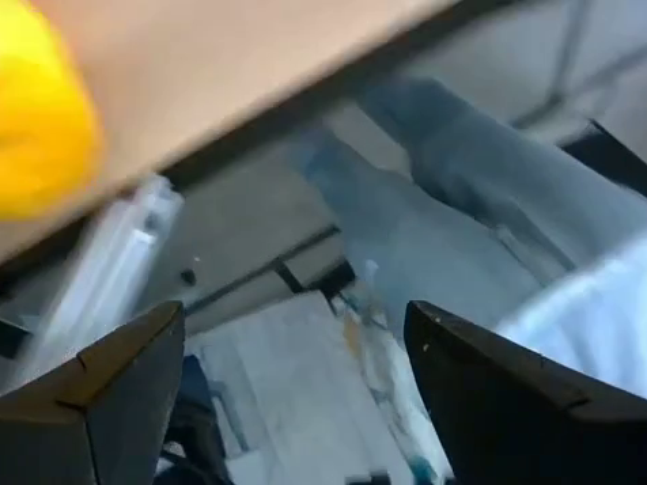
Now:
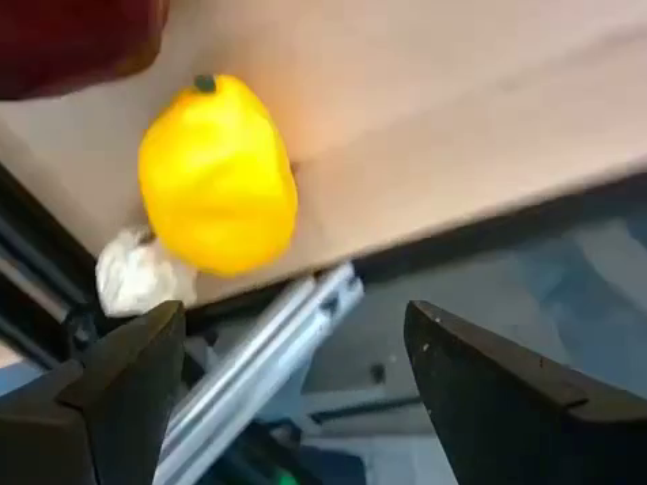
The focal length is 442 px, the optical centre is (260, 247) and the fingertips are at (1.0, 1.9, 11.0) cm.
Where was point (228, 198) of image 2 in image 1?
[2, 112]
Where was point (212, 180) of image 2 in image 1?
out of view
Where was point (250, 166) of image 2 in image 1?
[23, 68]
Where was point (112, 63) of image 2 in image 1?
out of view
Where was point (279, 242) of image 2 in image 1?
[81, 164]
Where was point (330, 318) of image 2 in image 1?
[157, 236]
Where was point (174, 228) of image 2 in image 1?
out of view
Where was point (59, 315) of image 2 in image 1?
out of view
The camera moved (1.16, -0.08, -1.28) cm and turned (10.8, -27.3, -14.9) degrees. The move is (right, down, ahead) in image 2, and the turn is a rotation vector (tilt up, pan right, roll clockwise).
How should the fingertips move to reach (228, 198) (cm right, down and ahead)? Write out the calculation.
Match in image 1: (2, 112)
Lens distortion: small
Without the rotation = (2, 112) rotated by (-10.8, 27.3, 14.9) degrees = (266, 184)
Shift in x = 266 − 228 = 38 px
Pixels from centre = 266 − 260 = 6 px
Depth = (focal length × move right − pixels from centre × move ahead) / shift = (442 × 1.16 − 6 × (-1.28)) / 38 = (512.72 − (-7.68)) / 38 = 520.4 / 38 = 13.7 cm
Right of the camera = (x − centre x) × depth / focal length = (228 − 260) × 13.7 / 442 = -1.0 cm
Down from the camera = (y − centre y) × depth / focal length = (198 − 247) × 13.7 / 442 = -1.5 cm
From the fingertips = (right, down, depth) − fingertips = (-1.0, -1.5, 13.7) − (1.0, 1.9, 11.0) = (-2.0, -3.4, 2.7) cm
Between the fingers? no
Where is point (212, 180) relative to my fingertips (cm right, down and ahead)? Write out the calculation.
Match in image 1: out of view, so can't triangulate
Depth by eye ≈ 13.4 cm
Right of the camera = (x − centre x) × depth / focal length = (212 − 260) × 13.4 / 442 = -1.5 cm
Down from the camera = (y − centre y) × depth / focal length = (180 − 247) × 13.4 / 442 = -2.0 cm
From the fingertips = (right, down, depth) − fingertips = (-1.5, -2.0, 13.4) − (1.0, 1.9, 11.0) = (-2.5, -3.9, 2.4) cm
Between the fingers? no
